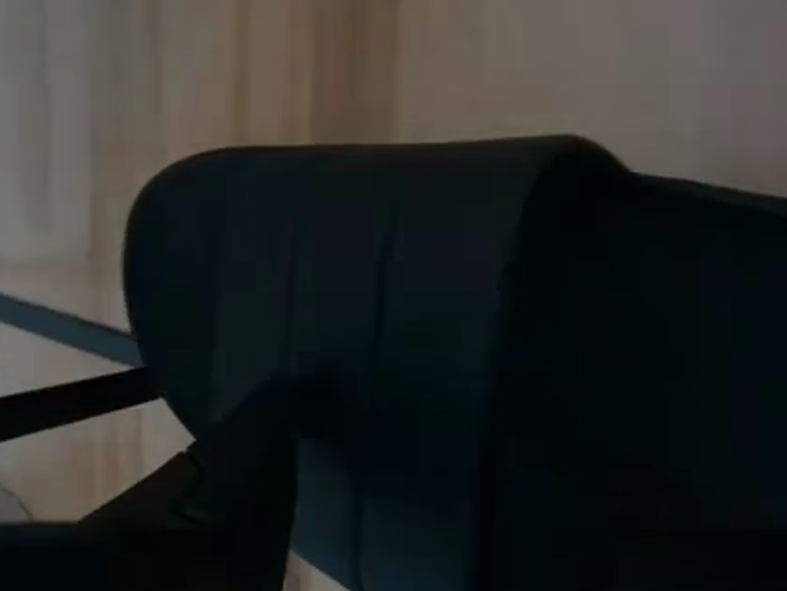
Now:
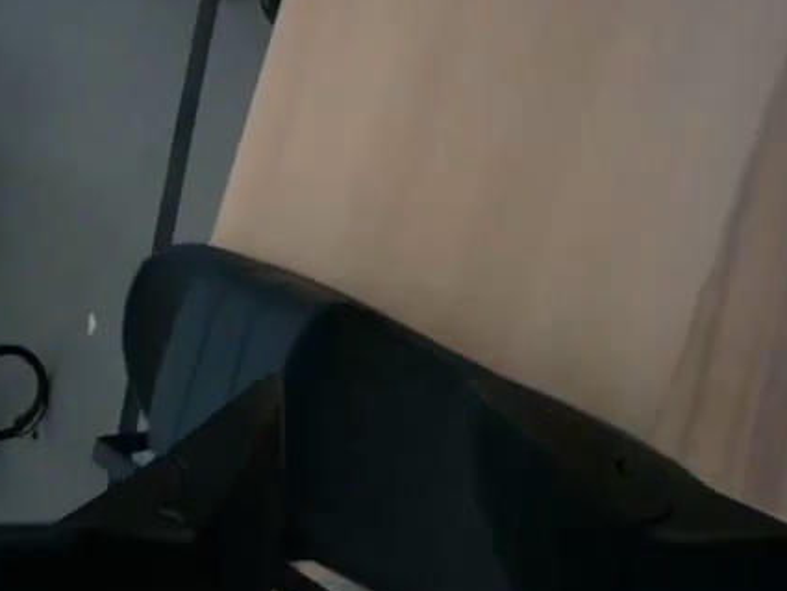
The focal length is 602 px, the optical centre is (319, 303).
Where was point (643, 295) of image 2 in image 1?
out of view
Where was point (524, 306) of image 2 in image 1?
out of view
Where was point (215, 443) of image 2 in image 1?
on the gripper
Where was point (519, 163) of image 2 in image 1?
out of view
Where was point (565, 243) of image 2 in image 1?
out of view
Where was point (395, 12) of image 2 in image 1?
out of view
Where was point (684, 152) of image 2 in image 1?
out of view
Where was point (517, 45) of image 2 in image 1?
out of view
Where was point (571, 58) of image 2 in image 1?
out of view
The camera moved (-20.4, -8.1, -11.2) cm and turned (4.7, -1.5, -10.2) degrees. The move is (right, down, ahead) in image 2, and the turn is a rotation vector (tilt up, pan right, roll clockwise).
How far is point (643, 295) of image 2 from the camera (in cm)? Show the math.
Same point in image 1: out of view, so can't triangulate
Estimated depth ≈ 18.6 cm
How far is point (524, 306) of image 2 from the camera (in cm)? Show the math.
Same point in image 1: out of view, so can't triangulate
Estimated depth ≈ 20.3 cm
